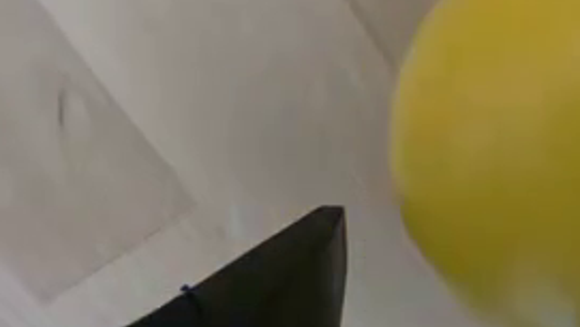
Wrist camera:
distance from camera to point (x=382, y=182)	0.109 m
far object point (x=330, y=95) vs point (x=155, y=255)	Point (x=155, y=255)
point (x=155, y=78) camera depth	0.118 m
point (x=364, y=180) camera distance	0.110 m
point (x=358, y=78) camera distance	0.104 m
